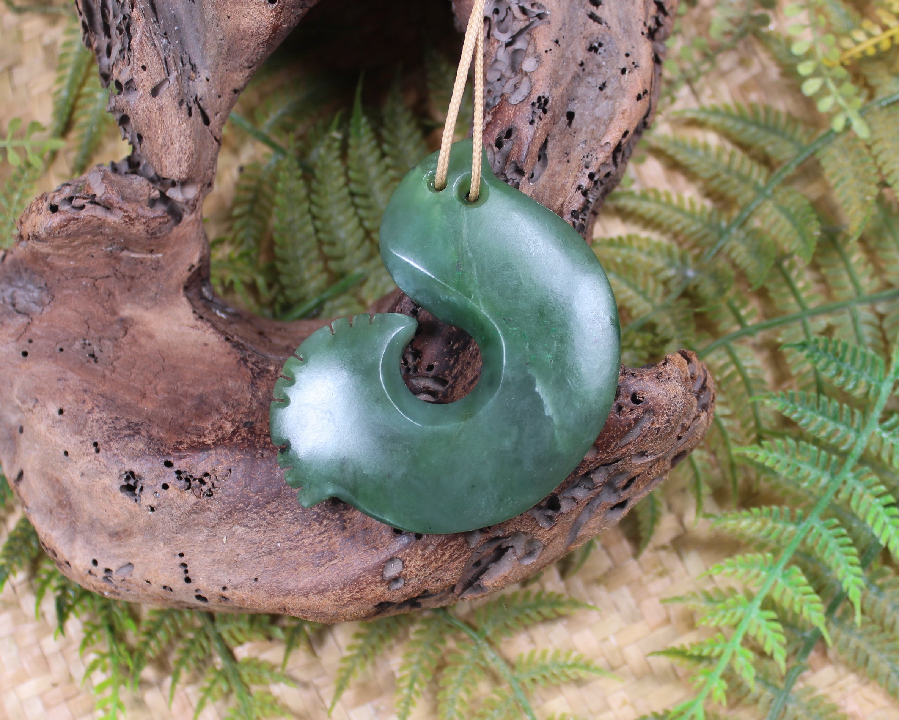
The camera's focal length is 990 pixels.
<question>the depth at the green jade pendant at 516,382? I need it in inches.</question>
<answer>The camera is 6.4 in from the green jade pendant at 516,382.</answer>
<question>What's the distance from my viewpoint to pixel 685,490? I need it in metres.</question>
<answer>About 0.227 m.</answer>
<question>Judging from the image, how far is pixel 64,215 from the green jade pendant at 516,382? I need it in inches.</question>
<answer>It comes to 3.4 in.</answer>
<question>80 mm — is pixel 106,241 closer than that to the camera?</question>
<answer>No</answer>
